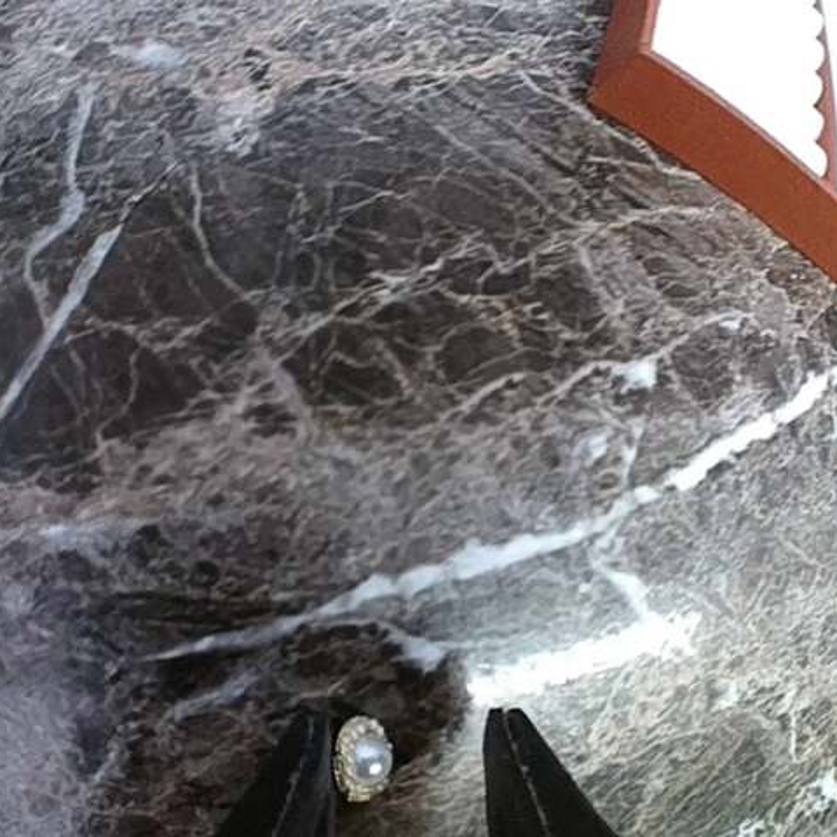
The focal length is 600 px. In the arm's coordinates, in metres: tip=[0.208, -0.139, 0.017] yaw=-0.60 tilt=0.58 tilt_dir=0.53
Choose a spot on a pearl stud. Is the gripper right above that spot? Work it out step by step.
Pearl stud: at (363, 750)
Going straight down, the gripper lands at: (398, 719)
Gap right in the image: about -0.008 m
Gap up in the image: about -0.003 m
Image right, in the arm's axes = (cos(yaw), sin(yaw)) = (cos(-0.60), sin(-0.60)) = (0.825, -0.565)
Image up, in the arm's axes = (-sin(yaw), cos(yaw)) = (0.565, 0.825)
Move = gap right * image right + gap up * image up = -0.008 * (0.825, -0.565) + (-0.003) * (0.565, 0.825) = (-0.008, 0.002) m
Target = tip + move = (0.208, -0.139) + (-0.008, 0.002) = (0.200, -0.137) m
Length of the move = sqrt((-0.008)^2 + 0.002^2) = 0.008 m
Lined up (within 0.02 m)? 0.008 < 0.02, so yes
